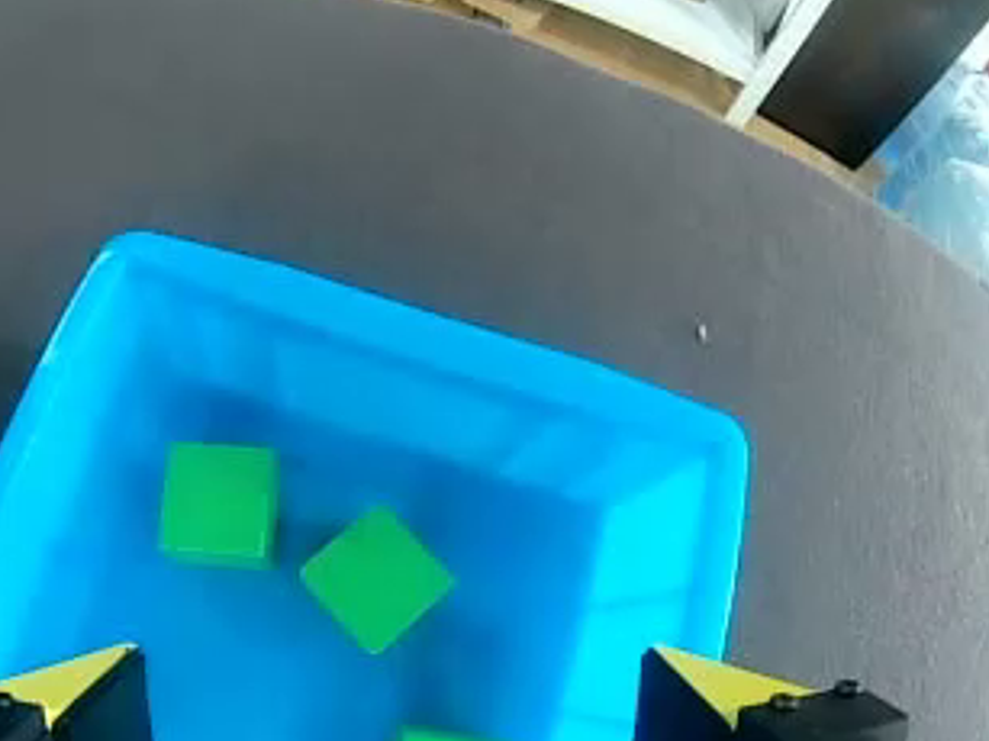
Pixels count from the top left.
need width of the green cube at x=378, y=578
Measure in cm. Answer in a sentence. I'd say 2.9 cm.
